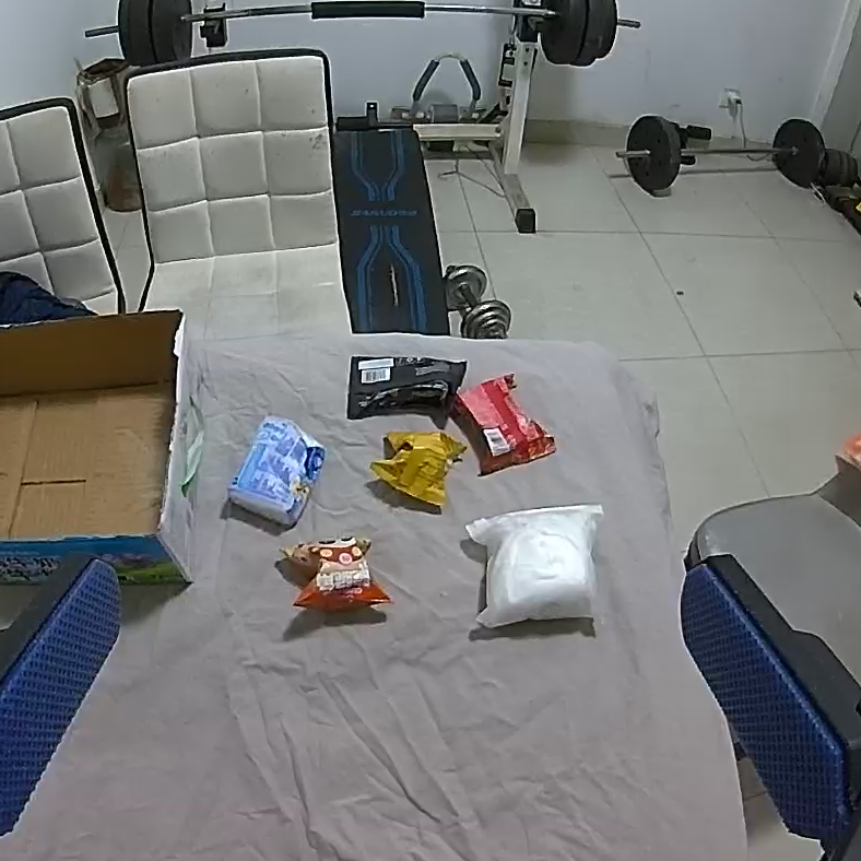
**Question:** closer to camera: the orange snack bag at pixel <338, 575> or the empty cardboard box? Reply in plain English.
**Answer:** The orange snack bag, by the look of it.

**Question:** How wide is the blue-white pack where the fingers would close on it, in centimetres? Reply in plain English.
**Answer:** Probably around 7.0 cm.

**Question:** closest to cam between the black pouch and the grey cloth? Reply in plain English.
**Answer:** It looks like the grey cloth is nearer.

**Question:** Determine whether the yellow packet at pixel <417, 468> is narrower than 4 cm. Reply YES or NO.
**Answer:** NO.

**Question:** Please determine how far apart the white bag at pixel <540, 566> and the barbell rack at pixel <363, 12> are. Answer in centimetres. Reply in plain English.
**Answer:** Straight line: 172.9 cm.

